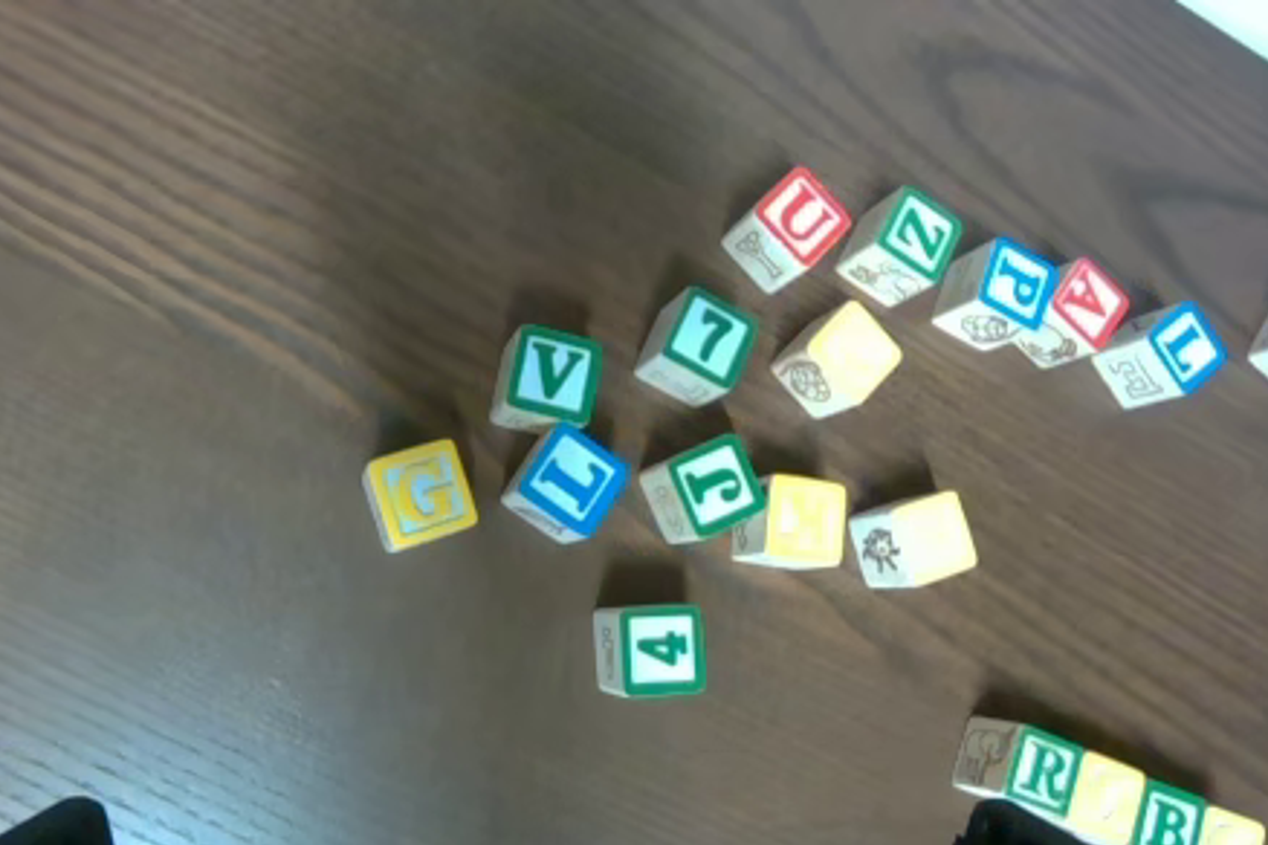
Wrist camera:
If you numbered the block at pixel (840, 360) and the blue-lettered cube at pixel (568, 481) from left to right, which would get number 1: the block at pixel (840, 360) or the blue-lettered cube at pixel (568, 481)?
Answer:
the blue-lettered cube
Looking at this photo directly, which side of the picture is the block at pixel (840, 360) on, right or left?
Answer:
right
